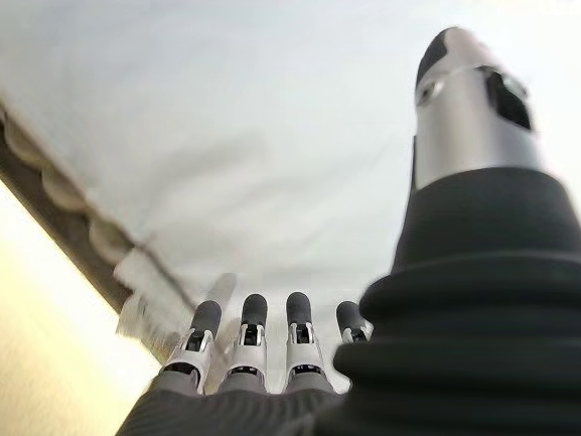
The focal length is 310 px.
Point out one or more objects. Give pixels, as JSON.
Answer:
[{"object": "white cloth", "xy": [259, 134]}]

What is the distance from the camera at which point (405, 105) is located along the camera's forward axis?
0.879 ft

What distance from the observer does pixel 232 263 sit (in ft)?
0.86

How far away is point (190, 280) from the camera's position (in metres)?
0.27

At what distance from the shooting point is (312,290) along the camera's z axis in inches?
10.27
